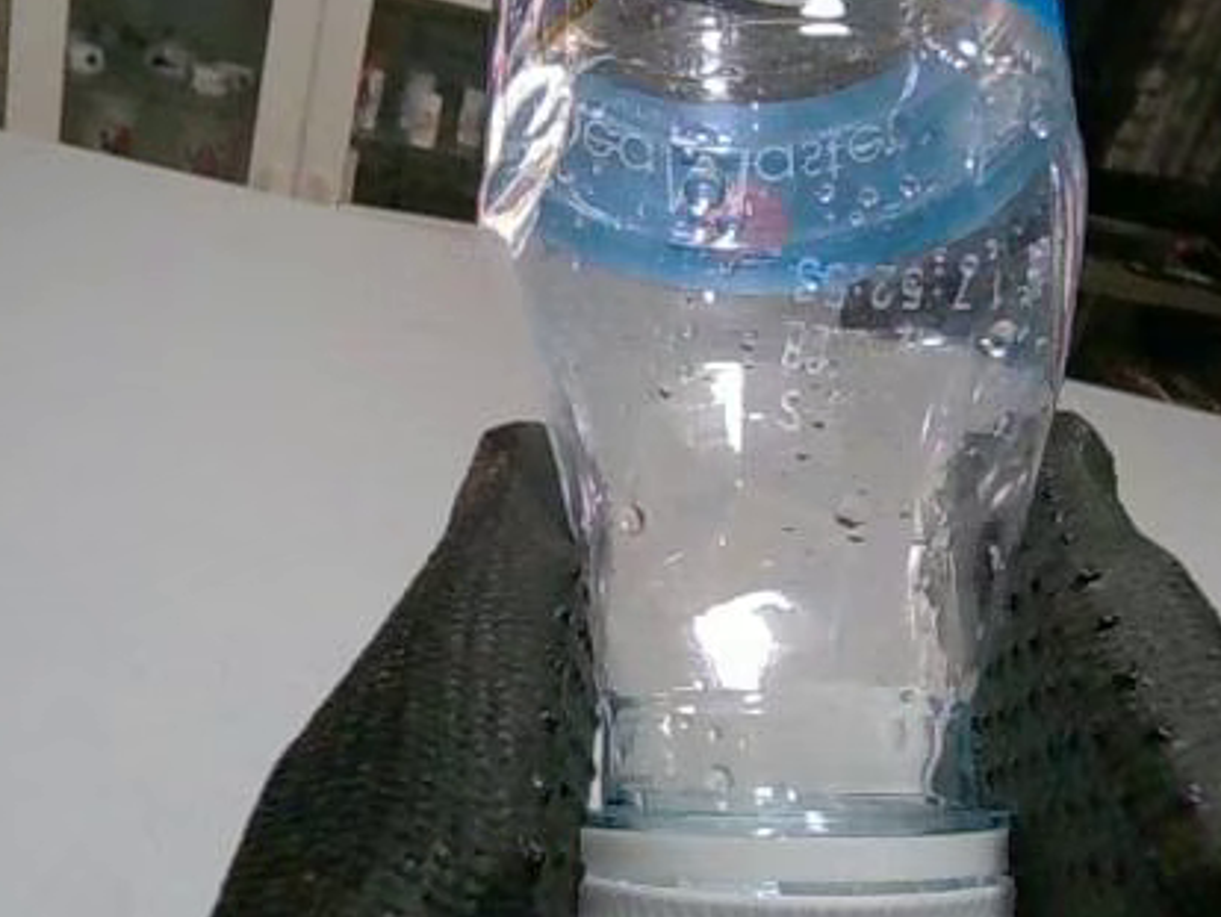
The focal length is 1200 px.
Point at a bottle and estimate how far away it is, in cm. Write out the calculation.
Position in the image: (783, 184)
Endpoints: (555, 398), (1054, 398)
Apparent span = 1054 − 555 = 499 px
True span ≈ 3.6 cm
Distance = focal length × true span ÷ apparent span = 1200 × 3.6 ÷ 499 = 8.7 cm
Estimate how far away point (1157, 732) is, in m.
0.064
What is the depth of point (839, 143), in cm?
8.5
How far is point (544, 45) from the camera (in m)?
0.092
